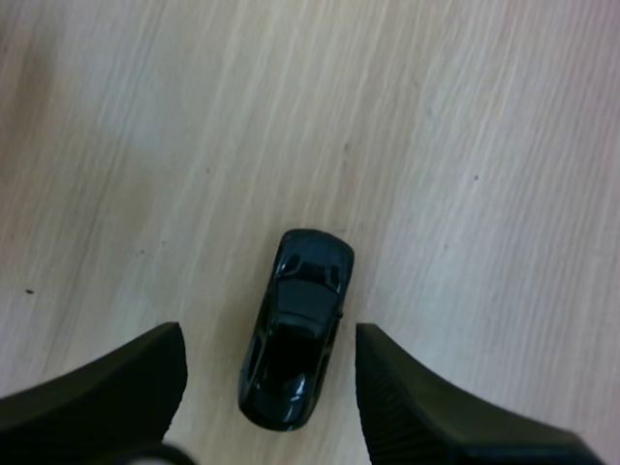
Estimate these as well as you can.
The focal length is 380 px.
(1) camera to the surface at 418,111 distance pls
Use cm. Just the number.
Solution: 14.8
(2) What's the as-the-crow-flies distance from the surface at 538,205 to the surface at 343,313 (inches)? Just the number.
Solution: 3.5
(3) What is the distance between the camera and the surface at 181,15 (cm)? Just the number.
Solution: 14.5
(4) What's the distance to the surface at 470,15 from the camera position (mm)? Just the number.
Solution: 150
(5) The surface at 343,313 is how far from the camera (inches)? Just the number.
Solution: 5.7
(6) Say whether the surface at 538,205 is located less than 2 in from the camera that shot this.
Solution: no
